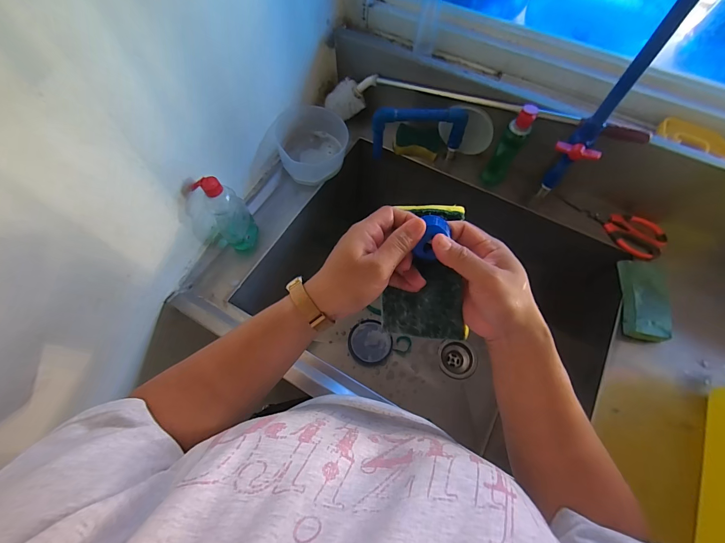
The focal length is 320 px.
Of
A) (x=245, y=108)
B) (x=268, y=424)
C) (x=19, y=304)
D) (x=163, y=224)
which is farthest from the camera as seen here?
(x=245, y=108)

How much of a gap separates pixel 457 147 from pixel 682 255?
49.5 cm

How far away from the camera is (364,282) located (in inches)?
10.77

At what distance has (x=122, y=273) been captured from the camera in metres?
0.45

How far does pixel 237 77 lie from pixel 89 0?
8.66 inches

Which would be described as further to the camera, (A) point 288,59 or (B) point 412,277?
(A) point 288,59

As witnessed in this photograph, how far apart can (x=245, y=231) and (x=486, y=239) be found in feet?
1.43

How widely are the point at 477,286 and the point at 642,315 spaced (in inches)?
17.48

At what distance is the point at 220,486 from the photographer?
0.18 meters

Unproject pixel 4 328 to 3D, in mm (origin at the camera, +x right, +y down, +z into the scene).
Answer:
(-374, 60, 337)

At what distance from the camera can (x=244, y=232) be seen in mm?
584

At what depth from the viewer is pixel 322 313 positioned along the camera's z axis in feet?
0.94

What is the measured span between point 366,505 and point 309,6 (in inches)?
29.15

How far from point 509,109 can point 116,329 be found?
745 mm

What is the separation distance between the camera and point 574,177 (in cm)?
70.6

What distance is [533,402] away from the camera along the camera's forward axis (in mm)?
292

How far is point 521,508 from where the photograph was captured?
20.4 cm

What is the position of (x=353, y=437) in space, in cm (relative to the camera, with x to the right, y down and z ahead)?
(-0.7, 13.1, 25.5)

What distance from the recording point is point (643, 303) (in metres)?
0.54

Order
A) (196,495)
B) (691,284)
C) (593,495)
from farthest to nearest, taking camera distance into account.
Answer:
(691,284) → (593,495) → (196,495)

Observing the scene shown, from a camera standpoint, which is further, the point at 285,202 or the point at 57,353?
the point at 285,202

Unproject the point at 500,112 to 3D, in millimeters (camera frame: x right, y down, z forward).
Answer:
(260, -299, 606)

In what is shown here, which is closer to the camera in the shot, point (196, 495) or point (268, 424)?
point (196, 495)
